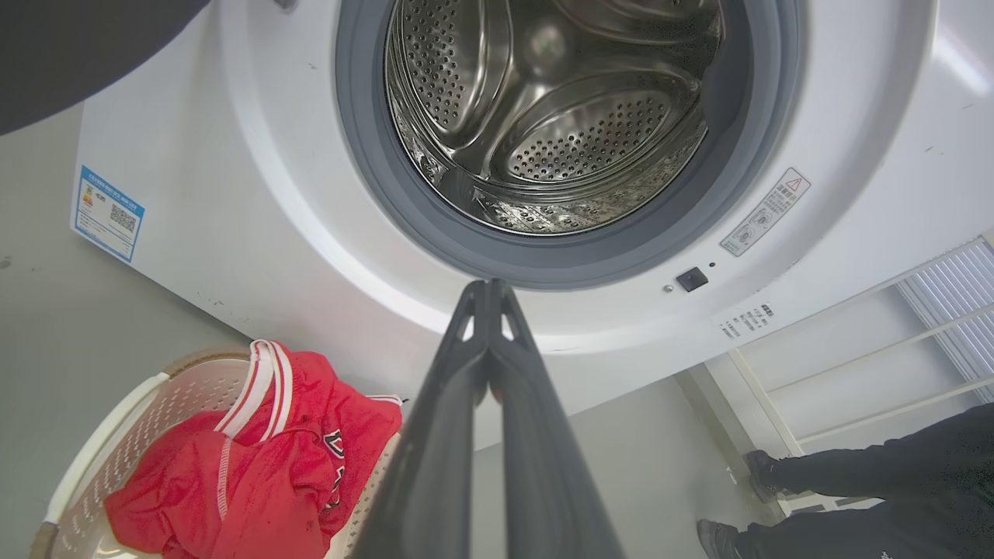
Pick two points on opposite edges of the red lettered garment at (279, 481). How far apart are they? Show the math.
Real span: about 19.9 cm
Opposite edges: (179, 425), (346, 519)
Apparent span = sqrt((346 - 179)^2 + (519 - 425)^2) = 192 px
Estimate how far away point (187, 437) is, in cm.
35.9
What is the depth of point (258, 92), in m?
0.312
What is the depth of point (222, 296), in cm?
45.2
